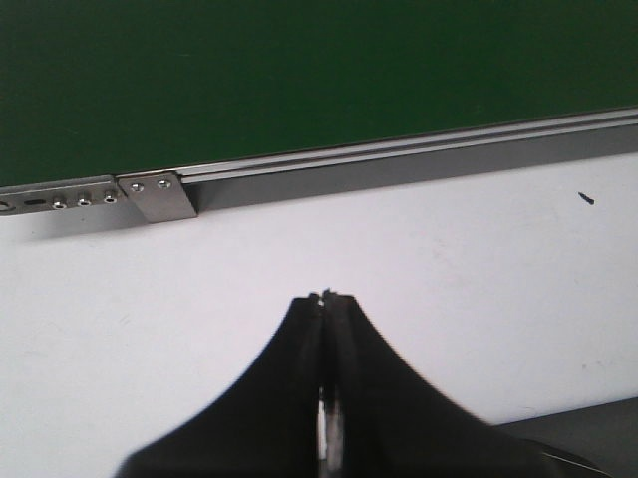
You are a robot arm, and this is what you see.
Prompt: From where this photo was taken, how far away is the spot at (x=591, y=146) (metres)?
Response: Close to 0.385 metres.

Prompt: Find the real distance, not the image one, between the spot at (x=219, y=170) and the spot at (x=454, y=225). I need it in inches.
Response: I'd say 6.8 inches.

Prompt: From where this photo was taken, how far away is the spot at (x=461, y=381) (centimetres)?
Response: About 31.5 centimetres from the camera.

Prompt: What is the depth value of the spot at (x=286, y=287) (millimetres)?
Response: 335 millimetres or so.

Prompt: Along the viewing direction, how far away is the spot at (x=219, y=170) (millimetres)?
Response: Close to 298 millimetres.

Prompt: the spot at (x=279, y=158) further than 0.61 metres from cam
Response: Nope

